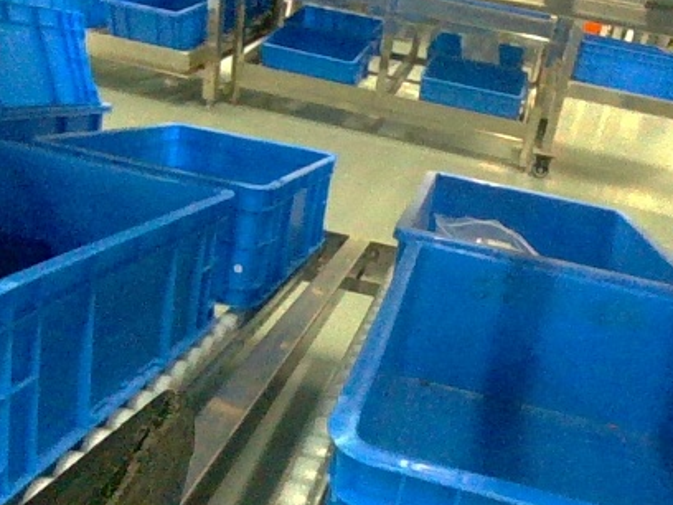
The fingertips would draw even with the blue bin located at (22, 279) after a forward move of 27.4 centimetres.
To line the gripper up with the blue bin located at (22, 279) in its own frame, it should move 24.6 centimetres to the left and 15.2 centimetres down.
